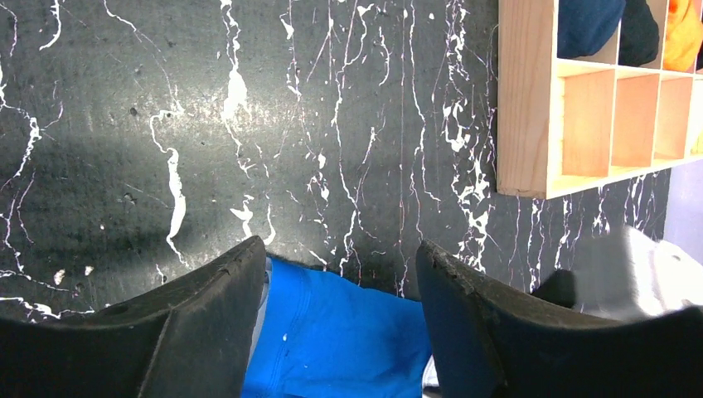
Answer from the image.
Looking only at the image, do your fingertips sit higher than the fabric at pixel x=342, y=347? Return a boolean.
True.
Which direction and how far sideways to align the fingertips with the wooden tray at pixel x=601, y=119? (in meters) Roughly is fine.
0.26 m to the right.
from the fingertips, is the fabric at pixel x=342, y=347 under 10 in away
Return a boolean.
True
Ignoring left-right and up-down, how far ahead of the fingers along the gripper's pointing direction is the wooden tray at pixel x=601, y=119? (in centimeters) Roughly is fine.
About 21 cm.
